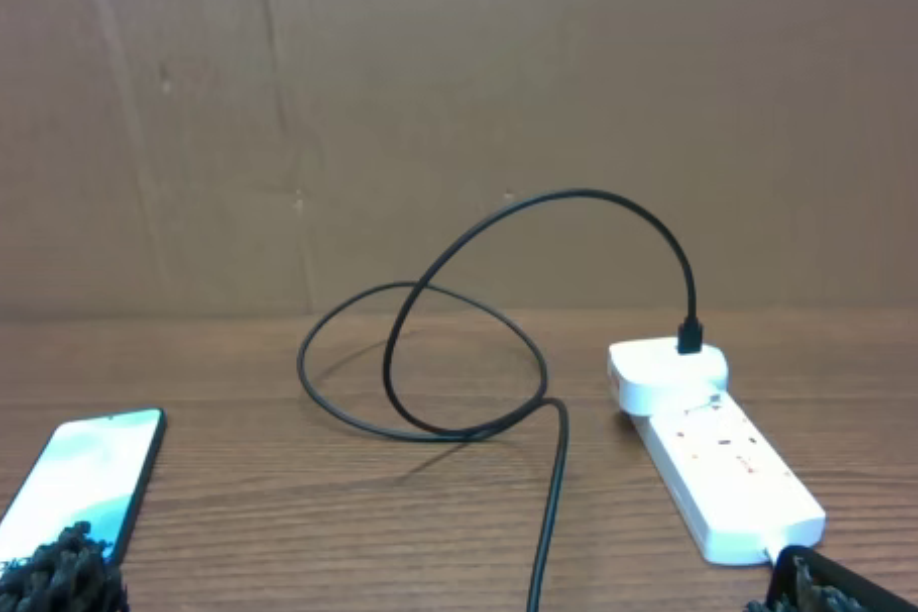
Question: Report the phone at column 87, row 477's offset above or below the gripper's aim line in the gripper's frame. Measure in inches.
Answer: 7.1 in down

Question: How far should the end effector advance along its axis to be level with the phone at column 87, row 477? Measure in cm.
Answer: 26.2 cm

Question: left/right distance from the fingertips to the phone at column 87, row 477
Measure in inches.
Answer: 9.1 in to the left

